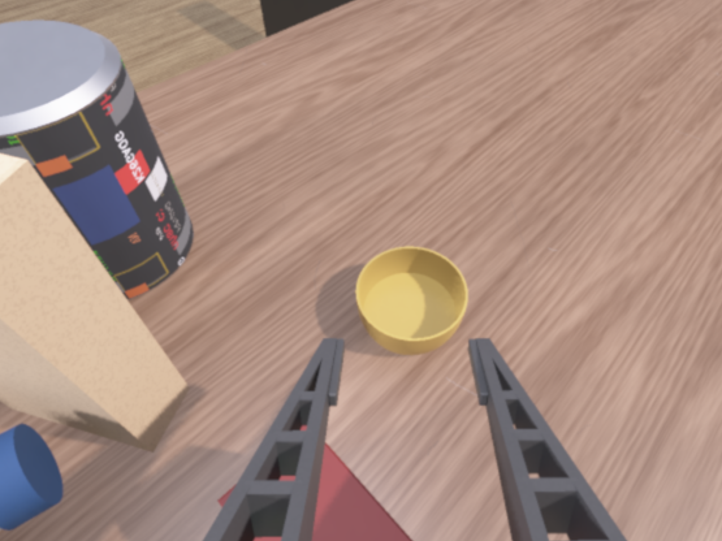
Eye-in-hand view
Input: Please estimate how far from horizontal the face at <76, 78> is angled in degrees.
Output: about 0 deg
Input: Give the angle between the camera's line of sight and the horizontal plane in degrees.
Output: about 54 deg
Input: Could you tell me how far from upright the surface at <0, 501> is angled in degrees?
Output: about 42 deg
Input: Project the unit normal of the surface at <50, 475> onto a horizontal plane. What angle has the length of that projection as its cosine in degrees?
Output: about 0 deg
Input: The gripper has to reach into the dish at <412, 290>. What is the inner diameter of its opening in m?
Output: about 0.051 m
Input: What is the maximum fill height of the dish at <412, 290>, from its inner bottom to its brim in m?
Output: about 0.018 m
